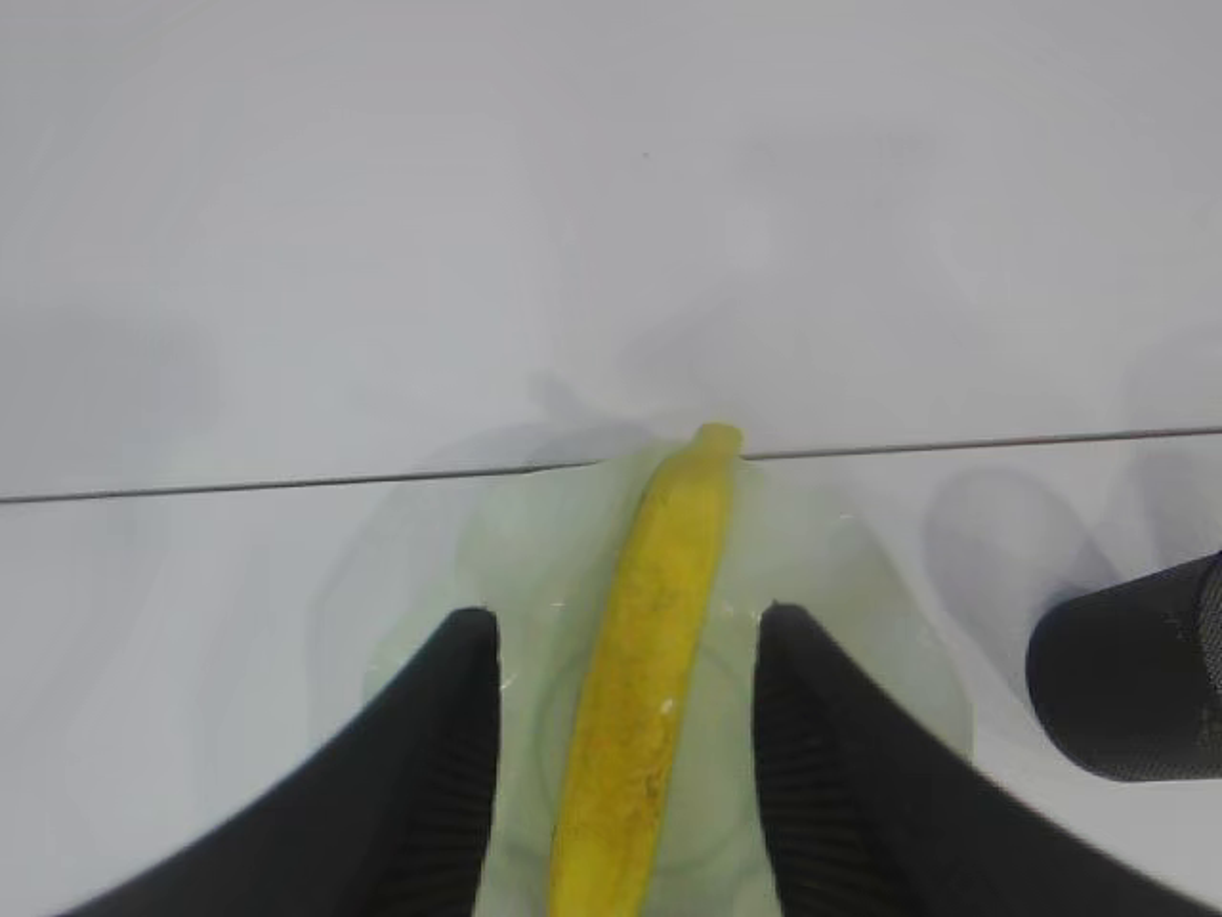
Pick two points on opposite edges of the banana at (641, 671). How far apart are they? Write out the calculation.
Physical size ≈ 3.7 cm
Edge pixels: (593, 661), (690, 682)
Apparent size = √((690 − 593)² + (682 − 661)²) = 99 px
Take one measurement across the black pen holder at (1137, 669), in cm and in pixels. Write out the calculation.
Physical size ≈ 8.0 cm
Edge pixels: (1123, 583), (1123, 780)
Apparent size = 780 − 583 = 197 px
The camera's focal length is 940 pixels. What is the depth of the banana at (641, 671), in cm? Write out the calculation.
Depth = focal length × physical size / apparent size = 940 × 3.7 / 99 = 35.1 cm
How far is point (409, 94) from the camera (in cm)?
46.4
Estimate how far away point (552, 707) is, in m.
0.37
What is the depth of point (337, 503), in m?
0.39
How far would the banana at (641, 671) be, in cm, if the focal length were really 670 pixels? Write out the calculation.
Depth = focal length × physical size / apparent size = 670 × 3.7 / 99 = 25.0 cm
